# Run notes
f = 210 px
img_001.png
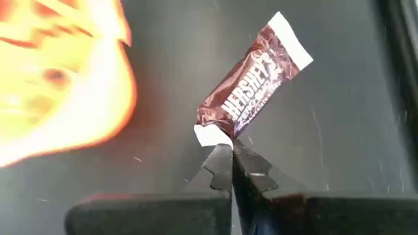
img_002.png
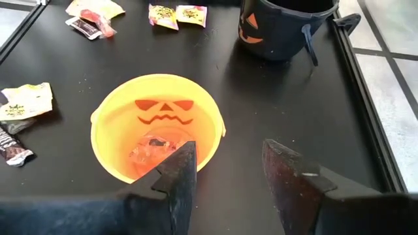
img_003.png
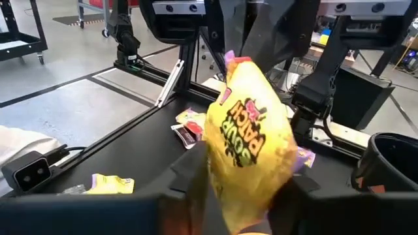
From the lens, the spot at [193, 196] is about 6.5 cm away.
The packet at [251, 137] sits 7.7 cm from the camera.
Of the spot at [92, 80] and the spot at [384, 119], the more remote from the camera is the spot at [384, 119].
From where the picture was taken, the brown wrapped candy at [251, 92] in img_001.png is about 10.1 cm away.
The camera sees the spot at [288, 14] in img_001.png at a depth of 25.3 cm.
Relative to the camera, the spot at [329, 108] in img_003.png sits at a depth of 49.3 cm.
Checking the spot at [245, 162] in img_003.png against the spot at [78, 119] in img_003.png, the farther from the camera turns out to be the spot at [78, 119] in img_003.png.
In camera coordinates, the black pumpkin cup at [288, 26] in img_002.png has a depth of 36.4 cm.
